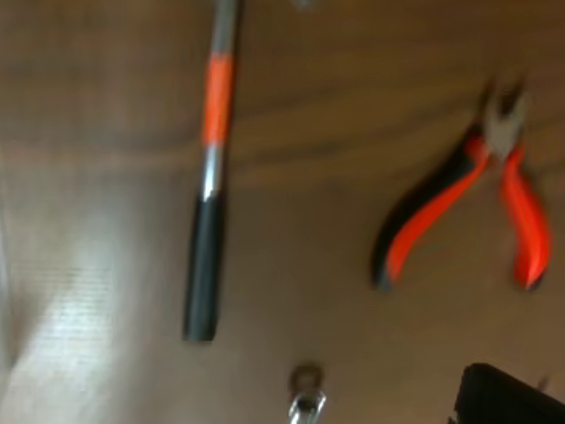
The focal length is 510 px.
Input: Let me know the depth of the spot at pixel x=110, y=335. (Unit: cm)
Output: 25.4cm, roughly.
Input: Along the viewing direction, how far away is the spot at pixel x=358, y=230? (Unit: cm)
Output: I'd say 25.8cm.
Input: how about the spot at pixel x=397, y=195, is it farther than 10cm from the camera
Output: Yes
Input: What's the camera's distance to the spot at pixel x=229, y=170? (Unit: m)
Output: Looks like 0.233m.
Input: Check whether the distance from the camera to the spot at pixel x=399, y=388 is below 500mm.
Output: Yes
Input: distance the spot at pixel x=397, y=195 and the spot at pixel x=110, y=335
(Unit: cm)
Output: approx 16.0cm
